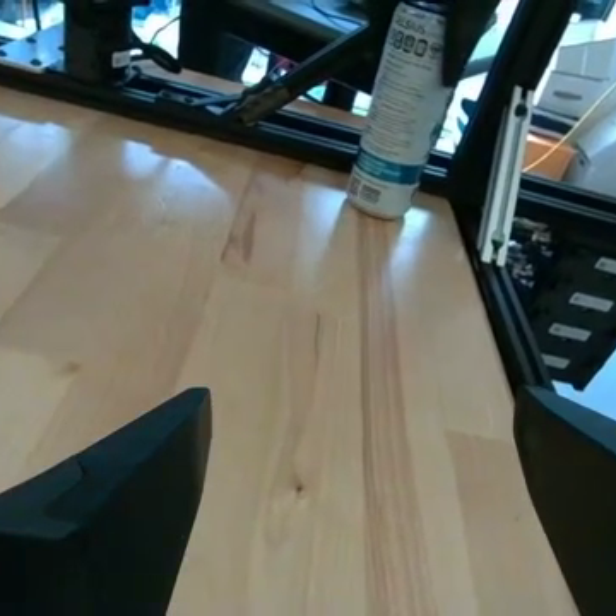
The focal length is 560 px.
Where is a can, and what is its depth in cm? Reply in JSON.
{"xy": [411, 96], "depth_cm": 40.3}
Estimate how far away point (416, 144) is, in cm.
42.5
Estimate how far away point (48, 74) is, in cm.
48.4
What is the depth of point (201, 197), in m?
0.420
